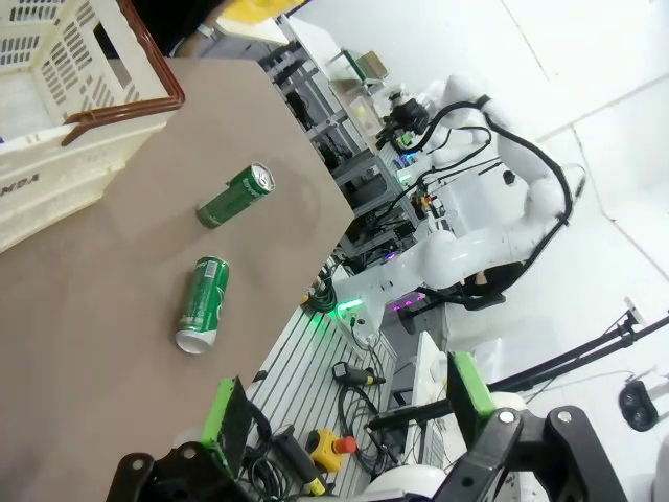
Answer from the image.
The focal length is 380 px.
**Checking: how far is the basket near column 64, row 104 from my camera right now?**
41 cm

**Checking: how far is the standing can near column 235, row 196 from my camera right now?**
63 cm

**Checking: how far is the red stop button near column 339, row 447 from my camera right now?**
81 cm

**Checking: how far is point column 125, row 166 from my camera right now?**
53 cm

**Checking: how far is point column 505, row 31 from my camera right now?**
329 cm

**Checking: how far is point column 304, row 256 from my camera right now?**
100 cm

